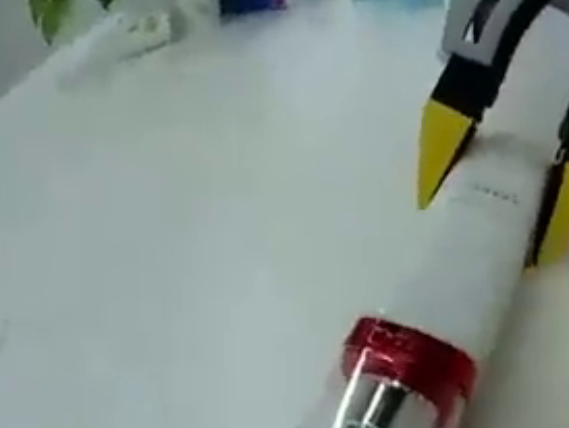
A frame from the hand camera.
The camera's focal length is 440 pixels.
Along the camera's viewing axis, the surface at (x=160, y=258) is 22.1 cm out.
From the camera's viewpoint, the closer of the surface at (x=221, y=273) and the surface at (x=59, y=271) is the surface at (x=221, y=273).
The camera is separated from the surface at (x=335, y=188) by 23.3 cm.
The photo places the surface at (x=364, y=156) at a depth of 25.2 cm.
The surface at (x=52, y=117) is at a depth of 52.3 cm.
